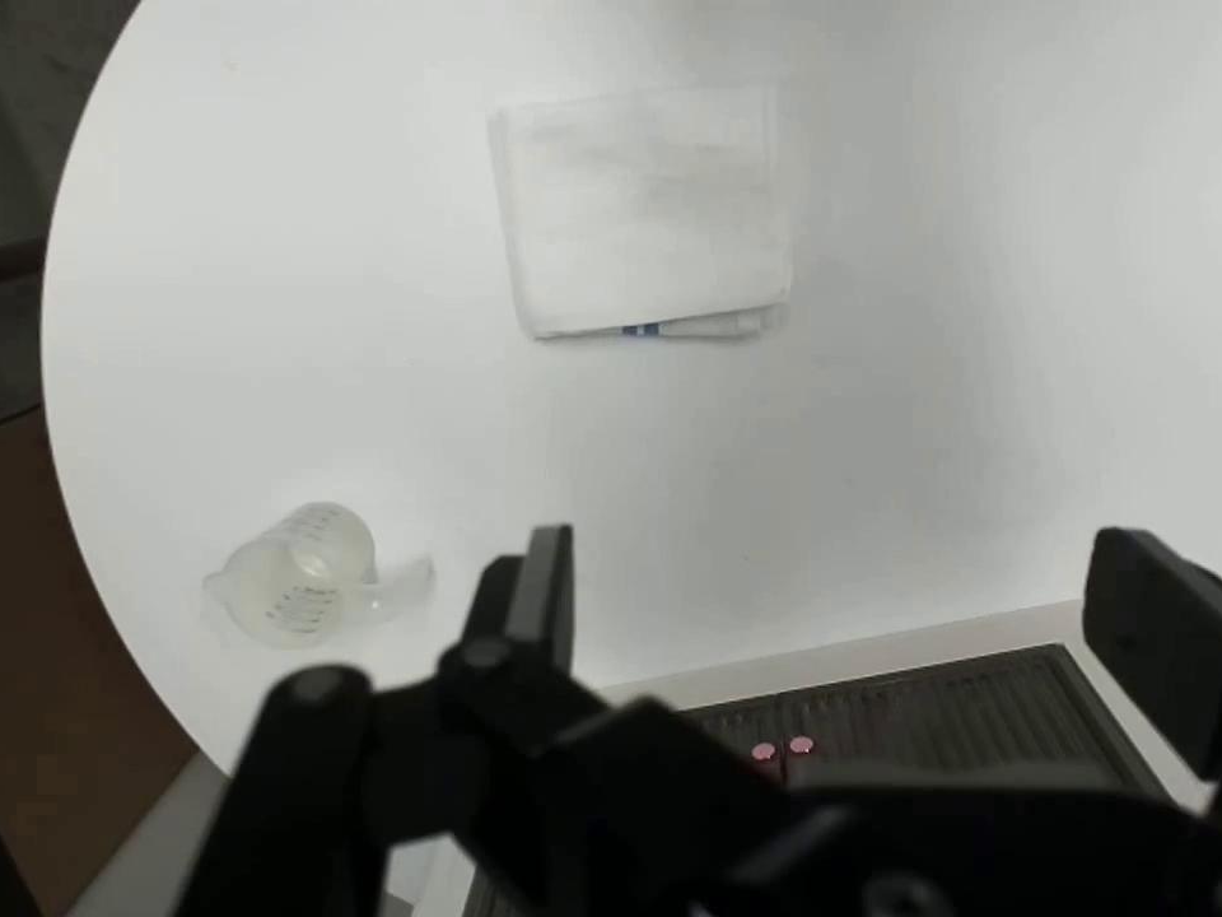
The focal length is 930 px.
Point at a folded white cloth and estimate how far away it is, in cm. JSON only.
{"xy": [649, 212], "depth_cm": 57.8}
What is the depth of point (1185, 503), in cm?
64.0
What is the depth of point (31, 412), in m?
1.28
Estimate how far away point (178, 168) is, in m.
0.62
